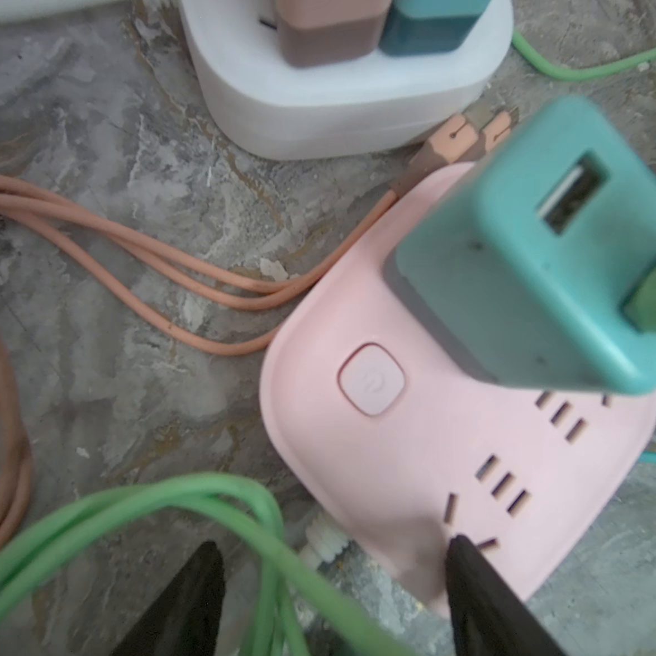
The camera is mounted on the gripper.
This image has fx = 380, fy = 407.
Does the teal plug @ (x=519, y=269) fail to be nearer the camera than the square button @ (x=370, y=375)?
No.
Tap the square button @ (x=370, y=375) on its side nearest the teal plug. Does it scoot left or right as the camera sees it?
Left.
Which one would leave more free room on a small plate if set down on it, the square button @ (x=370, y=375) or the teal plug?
The square button.
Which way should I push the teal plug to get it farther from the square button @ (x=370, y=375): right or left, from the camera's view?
Right.
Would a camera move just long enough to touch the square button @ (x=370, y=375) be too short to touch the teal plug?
No.
